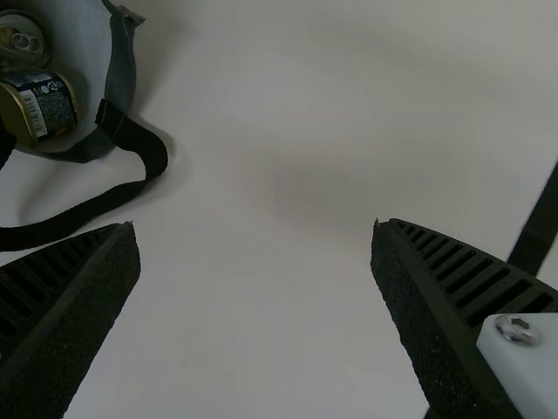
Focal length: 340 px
If I'm looking through this camera, how far away is the strap located at (x=87, y=208) in inches? Answer in JSON. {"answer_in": 11.2}
Estimate the camera's range to pixel (x=460, y=106). Use inches. Answer in JSON. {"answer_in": 10.0}
how far away is pixel (x=483, y=33) from the camera in this shot
Use inches. Answer in JSON. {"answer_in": 10.6}
Which is the closer of the two, pixel (x=164, y=398) or pixel (x=227, y=92)? Answer in JSON. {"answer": "pixel (x=164, y=398)"}
Length of the straight line joining pixel (x=82, y=343) and the strap located at (x=87, y=208) in inches? Answer in JSON. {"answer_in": 9.3}
I want to know how far pixel (x=460, y=106) is from pixel (x=227, y=92). Use inches. Answer in JSON. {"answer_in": 7.4}
Need depth of pixel (x=82, y=343) from the camera. Use inches. Answer in JSON. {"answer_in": 3.1}
Using depth, how far is pixel (x=291, y=297) from pixel (x=483, y=33) in inches? Answer in JSON. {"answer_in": 10.0}
